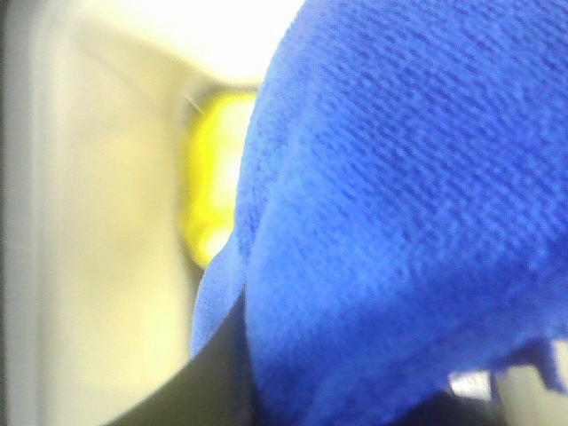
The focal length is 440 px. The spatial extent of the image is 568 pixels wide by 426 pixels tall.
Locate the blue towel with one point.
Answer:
(399, 205)

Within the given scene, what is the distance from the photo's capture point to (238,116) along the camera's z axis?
0.37 m

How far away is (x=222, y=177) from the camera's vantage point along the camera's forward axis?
0.36 meters

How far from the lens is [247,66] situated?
1.257 ft

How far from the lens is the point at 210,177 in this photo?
0.36 meters

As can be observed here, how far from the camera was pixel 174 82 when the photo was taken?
0.38 meters

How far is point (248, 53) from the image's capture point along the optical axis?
37.2cm

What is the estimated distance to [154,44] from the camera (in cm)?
33.7

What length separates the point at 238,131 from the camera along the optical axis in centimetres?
36.7
